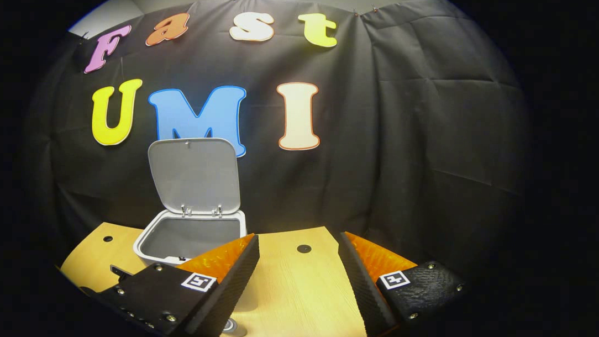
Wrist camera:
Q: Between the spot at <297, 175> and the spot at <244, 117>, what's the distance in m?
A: 0.338 metres.
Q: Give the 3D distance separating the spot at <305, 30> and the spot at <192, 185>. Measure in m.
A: 0.828 metres.
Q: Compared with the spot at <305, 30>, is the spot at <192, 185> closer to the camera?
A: Yes.
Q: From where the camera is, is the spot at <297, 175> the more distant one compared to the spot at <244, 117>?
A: Yes.
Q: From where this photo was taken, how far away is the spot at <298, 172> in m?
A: 0.738 metres.
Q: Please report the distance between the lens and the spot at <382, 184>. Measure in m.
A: 0.769 metres.
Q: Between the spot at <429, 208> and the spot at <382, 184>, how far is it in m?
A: 0.266 metres.
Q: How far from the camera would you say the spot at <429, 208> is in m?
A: 0.564 metres.
